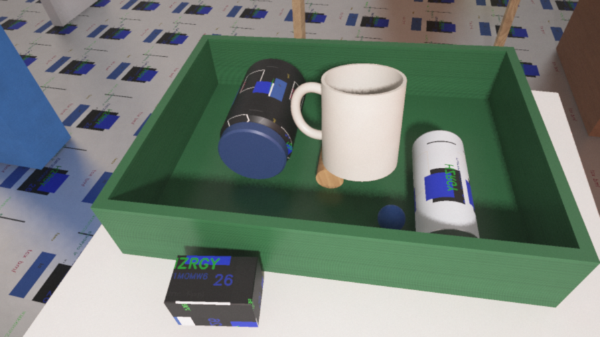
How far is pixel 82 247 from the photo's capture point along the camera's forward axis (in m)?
1.253

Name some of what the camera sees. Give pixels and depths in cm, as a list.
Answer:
- mug (357, 119): 34.4 cm
- ball (391, 217): 37.4 cm
- jar (262, 120): 40.1 cm
- can (442, 186): 36.2 cm

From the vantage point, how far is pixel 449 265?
31.5 cm

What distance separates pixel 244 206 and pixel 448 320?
0.223 meters

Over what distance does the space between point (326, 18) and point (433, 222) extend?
6.922 ft

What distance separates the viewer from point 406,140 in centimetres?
48.2

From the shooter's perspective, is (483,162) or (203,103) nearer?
(483,162)

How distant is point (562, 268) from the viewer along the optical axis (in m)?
0.294

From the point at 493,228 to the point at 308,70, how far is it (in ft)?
1.002

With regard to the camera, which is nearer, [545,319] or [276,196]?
[545,319]

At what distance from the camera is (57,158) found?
1.544 m

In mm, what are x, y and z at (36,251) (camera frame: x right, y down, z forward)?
(-837, 263, 1252)

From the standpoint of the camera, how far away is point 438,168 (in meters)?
0.378

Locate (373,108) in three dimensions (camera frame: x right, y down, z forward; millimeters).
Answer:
(63, -51, 337)

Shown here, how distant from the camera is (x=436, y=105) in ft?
1.723

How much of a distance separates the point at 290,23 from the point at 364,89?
1963 mm

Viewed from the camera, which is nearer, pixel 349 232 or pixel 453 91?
pixel 349 232

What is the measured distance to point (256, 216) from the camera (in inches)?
12.72
